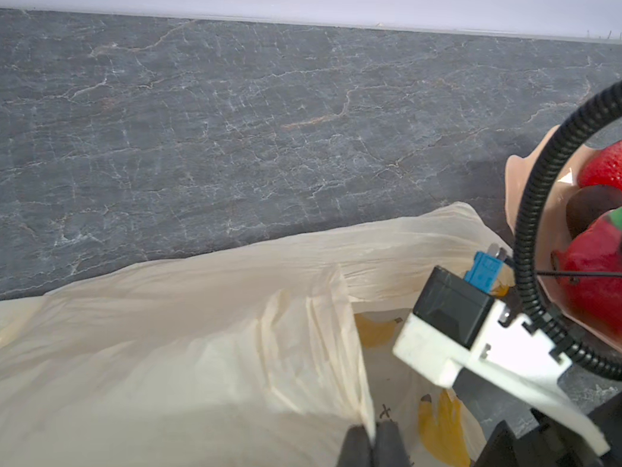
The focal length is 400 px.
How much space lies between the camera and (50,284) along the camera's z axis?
0.352 metres

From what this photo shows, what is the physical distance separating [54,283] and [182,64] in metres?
0.278

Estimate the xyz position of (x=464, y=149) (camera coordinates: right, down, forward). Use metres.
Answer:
(0.191, -0.096, 0.470)

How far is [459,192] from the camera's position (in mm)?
433

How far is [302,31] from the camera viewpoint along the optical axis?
1.846 ft

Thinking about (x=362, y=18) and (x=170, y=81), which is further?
(x=362, y=18)

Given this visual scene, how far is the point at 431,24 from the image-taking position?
1.994 feet

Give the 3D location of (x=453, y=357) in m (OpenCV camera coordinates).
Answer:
(0.065, 0.052, 0.174)

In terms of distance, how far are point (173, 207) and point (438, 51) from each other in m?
0.430

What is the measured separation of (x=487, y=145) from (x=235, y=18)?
0.379m

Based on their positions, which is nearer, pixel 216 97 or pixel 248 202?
pixel 248 202

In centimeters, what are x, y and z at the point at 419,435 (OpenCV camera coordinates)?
(8.3, 14.1, 29.4)

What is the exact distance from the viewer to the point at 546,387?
168 mm

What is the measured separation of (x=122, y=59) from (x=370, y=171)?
318mm

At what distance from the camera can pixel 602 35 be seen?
0.660 meters

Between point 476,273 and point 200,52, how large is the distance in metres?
0.460

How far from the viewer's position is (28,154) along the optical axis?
417 mm

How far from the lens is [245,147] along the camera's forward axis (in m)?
0.443

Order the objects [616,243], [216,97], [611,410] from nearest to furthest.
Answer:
1. [611,410]
2. [616,243]
3. [216,97]

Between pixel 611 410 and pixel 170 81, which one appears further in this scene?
pixel 170 81

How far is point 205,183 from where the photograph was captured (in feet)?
1.357

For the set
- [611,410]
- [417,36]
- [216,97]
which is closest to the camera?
[611,410]

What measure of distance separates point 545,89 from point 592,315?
0.375 metres
